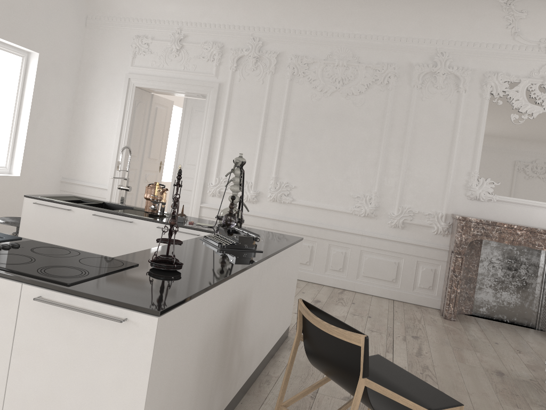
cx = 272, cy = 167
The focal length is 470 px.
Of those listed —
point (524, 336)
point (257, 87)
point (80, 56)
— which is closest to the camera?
point (524, 336)

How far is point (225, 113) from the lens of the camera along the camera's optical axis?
6889 mm

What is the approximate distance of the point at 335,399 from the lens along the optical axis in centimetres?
312

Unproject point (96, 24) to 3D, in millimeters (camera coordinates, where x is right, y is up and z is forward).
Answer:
(-2814, 2280, 7526)

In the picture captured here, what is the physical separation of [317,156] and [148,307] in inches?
198

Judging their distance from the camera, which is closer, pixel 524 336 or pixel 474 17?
pixel 524 336

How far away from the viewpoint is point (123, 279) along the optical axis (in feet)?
6.50

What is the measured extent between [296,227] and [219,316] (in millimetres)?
4313

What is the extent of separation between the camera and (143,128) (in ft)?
25.5

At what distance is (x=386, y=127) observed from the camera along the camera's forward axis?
6302 mm

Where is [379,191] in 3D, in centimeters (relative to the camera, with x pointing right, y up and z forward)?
(142, -32, 631)

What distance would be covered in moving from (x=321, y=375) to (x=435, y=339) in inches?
72.6

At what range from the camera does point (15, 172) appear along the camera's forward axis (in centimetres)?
673

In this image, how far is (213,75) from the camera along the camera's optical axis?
6965 millimetres

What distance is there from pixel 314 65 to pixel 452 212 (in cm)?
271

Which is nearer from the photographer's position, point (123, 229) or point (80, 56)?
point (123, 229)

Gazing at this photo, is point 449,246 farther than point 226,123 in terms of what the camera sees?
No

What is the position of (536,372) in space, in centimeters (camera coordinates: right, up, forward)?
(237, -184, 424)

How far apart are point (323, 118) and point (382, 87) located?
89 cm

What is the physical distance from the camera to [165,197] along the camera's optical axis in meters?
4.21

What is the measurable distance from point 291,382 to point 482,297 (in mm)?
3759

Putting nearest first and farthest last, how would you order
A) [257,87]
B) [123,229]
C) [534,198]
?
1. [123,229]
2. [534,198]
3. [257,87]

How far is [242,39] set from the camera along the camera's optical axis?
6.90 meters
